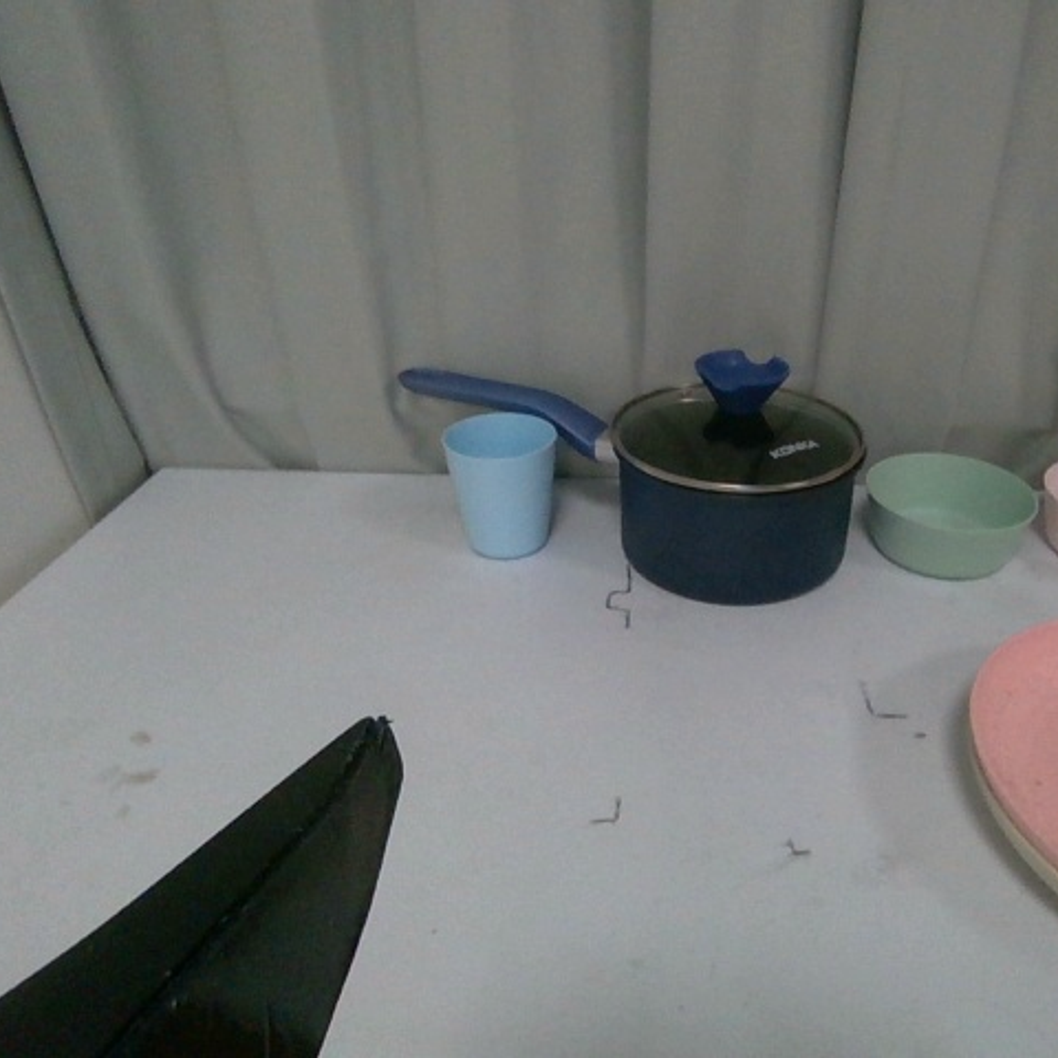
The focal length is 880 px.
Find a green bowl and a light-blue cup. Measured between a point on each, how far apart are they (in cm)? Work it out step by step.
Green bowl: at (926, 501), depth: about 68.5 cm
Light-blue cup: at (499, 452), depth: about 63.0 cm
Offset across the image: about 32.4 cm
Depth offset = 68.5 - 63.0 = 5.5 cm
Distance = sqrt(offset across the image^2 + depth offset^2) = sqrt(32.4^2 + 5.5^2) = 32.9 cm
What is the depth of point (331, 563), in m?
0.612
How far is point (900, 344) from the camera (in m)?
0.631
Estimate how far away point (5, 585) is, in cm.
58.4
